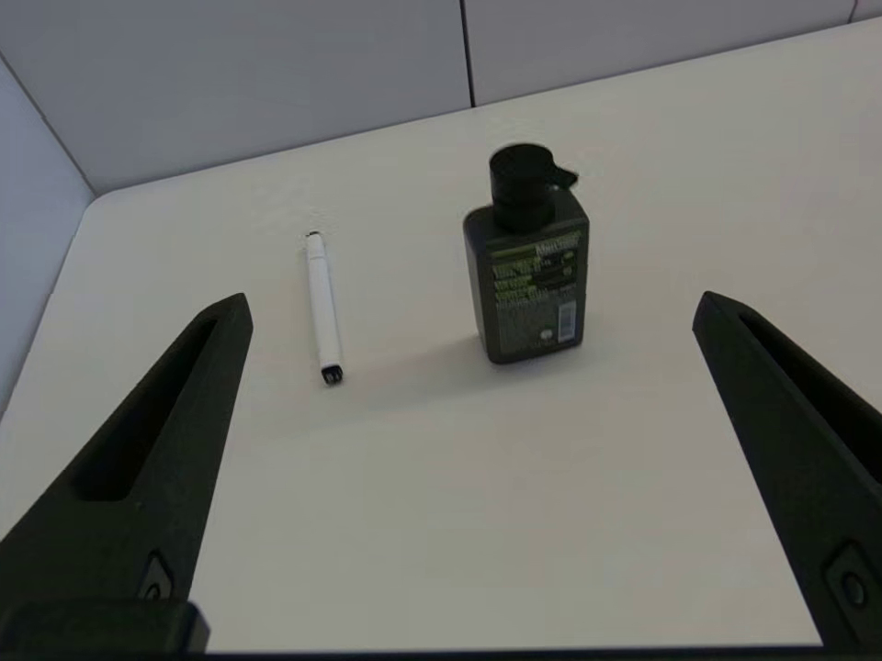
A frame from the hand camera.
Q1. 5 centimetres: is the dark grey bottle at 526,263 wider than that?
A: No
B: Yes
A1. B

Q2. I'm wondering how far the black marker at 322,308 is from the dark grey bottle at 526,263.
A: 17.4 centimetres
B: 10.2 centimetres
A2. A

